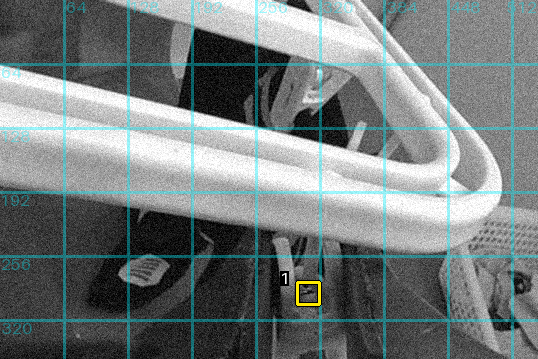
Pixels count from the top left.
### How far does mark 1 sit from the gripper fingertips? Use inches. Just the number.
0.5

